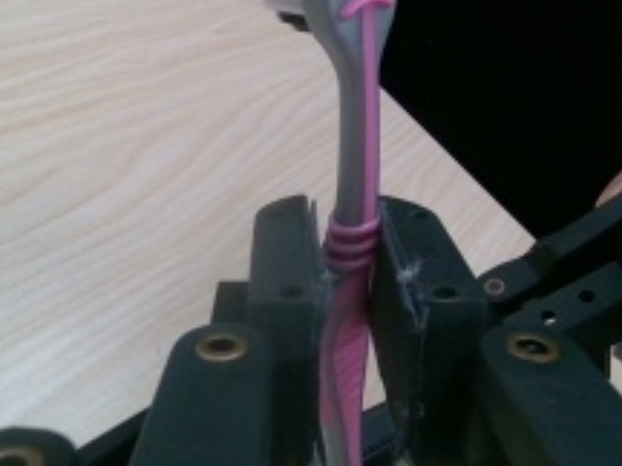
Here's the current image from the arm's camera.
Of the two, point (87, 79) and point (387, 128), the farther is point (387, 128).
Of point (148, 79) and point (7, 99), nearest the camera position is point (7, 99).
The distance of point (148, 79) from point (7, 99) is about 3.3 inches.
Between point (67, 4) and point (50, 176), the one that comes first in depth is point (50, 176).
